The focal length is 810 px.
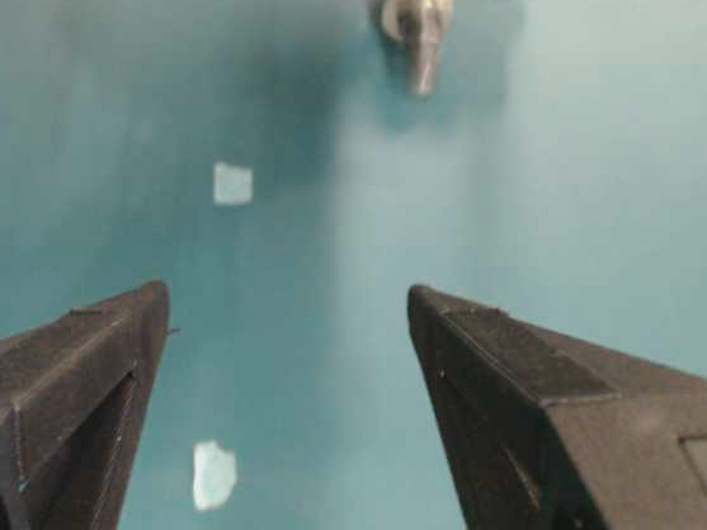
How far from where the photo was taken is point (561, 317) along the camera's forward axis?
0.248 metres

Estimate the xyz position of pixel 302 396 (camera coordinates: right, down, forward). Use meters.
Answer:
(-0.014, 0.037, 0.227)

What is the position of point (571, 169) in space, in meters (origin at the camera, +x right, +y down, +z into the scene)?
(0.071, -0.031, 0.267)

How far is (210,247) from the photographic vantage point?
0.238m

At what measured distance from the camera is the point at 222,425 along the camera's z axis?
0.221 m

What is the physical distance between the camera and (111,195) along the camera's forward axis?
23.9cm

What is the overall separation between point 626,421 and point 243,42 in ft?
0.705

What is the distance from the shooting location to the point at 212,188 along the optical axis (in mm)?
245

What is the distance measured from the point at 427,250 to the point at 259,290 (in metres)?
0.053

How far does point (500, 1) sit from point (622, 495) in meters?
0.245

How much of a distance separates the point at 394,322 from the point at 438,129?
68 millimetres

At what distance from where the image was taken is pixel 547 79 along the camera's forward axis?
27.7cm

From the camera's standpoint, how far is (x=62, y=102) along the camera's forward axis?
24.7cm

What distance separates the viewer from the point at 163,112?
251 millimetres

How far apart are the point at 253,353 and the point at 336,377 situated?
0.082 ft

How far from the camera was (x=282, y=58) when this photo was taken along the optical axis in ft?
0.867

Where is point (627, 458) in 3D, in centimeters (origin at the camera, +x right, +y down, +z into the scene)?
(2.4, 1.7, 7.3)

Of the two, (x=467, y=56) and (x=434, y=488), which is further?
(x=467, y=56)

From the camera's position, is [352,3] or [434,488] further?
[352,3]
